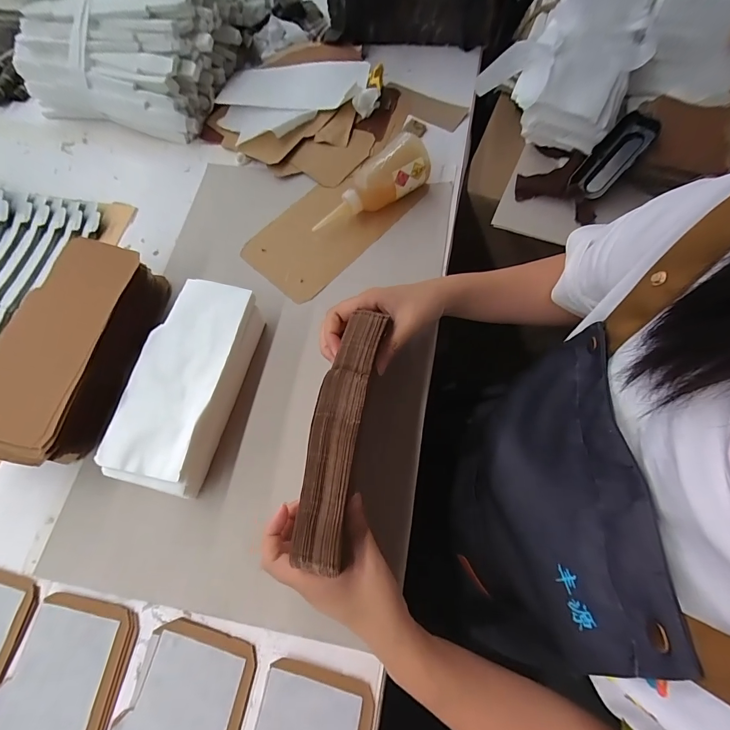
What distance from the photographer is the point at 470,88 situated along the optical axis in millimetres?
687

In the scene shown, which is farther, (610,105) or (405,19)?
(405,19)

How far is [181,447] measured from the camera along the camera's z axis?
1.161 feet

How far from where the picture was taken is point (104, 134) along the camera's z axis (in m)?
0.575

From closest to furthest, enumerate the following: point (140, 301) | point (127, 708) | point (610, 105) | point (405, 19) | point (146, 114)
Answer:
point (127, 708) < point (140, 301) < point (610, 105) < point (146, 114) < point (405, 19)

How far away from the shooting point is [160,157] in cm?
56.5

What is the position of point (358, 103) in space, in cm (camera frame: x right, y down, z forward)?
(-0.9, -39.2, 55.6)

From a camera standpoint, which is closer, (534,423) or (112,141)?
(534,423)

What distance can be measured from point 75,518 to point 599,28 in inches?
33.96

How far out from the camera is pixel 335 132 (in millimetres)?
543

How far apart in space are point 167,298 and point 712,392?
532 mm

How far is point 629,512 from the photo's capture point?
24.4 cm

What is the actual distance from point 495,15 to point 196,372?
72.2 centimetres

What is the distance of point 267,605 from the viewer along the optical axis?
34.7cm

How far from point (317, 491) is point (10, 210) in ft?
1.991

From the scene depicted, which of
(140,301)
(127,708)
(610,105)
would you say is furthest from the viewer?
(610,105)

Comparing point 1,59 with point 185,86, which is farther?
point 1,59

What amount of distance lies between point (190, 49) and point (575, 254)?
59.7cm

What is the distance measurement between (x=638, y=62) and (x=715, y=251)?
42.0 centimetres

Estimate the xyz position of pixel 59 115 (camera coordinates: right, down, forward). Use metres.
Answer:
(-0.493, -0.403, 0.598)

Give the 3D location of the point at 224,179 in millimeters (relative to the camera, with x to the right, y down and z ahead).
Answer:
(-202, -267, 533)

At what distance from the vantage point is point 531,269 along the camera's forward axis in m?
0.437

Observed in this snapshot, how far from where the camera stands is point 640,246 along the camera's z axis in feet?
0.940
